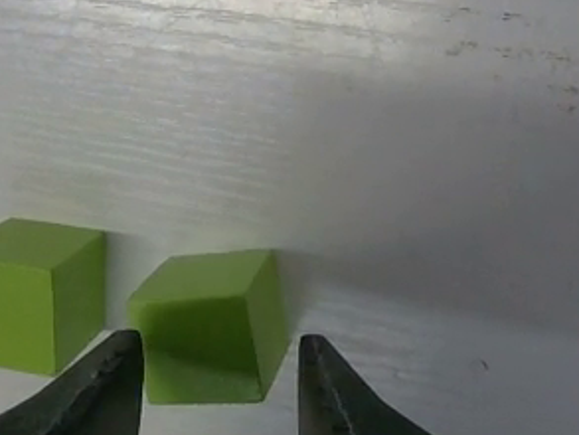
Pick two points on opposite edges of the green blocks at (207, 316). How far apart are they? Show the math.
Physical size ≈ 3.1 cm
Endpoints: (202, 256), (214, 402)
Size in the image = √((214 − 202)² + (402 − 256)²) = 146 px
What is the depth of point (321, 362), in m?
0.126
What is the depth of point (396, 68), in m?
0.149
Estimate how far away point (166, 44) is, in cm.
15.9
